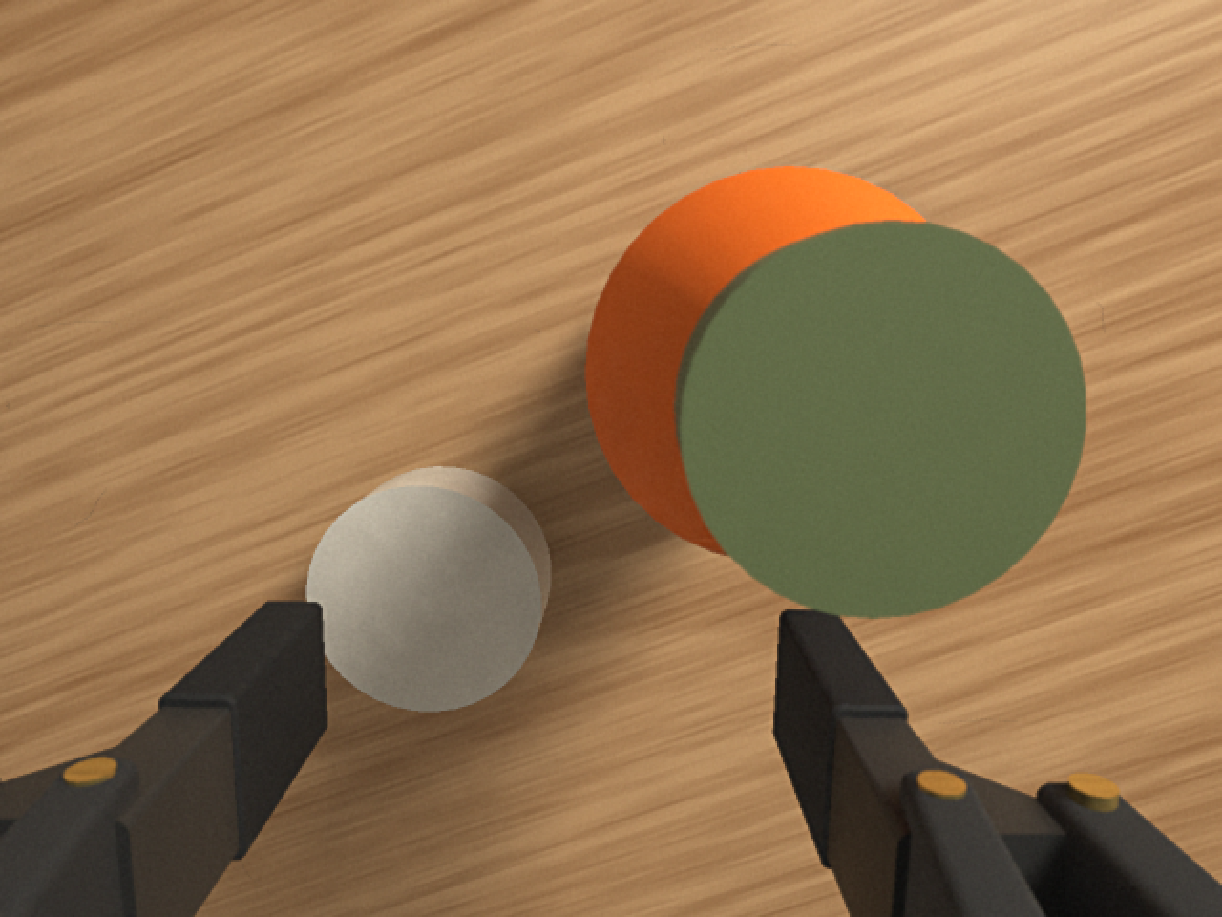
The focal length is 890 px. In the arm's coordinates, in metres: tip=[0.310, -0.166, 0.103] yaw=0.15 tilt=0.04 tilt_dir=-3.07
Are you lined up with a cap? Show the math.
Cap: pixel (432, 589)
Going straight down, the gripper lands at: (585, 529)
Error right in the picture ≈ -0.034 m
Error up in the picture ≈ -0.010 m
Picture right, in the arm's axes = (cos(yaw), sin(yaw)) = (cos(0.15), sin(0.15)) = (0.989, 0.149)
Picture up, in the arm's axes = (-sin(yaw), cos(yaw)) = (-0.149, 0.989)
Move = error right · picture right + error up · picture up = -0.034 · (0.989, 0.149) + (-0.010) · (-0.149, 0.989) = (-0.032, -0.015) m
New position = tip + move = (0.310, -0.166) + (-0.032, -0.015) = (0.278, -0.181) m
Length of the move = √((-0.032)² + (-0.015)²) = 0.035 m
Lined up (within 0.02 m)? 0.035 ≥ 0.02, so no
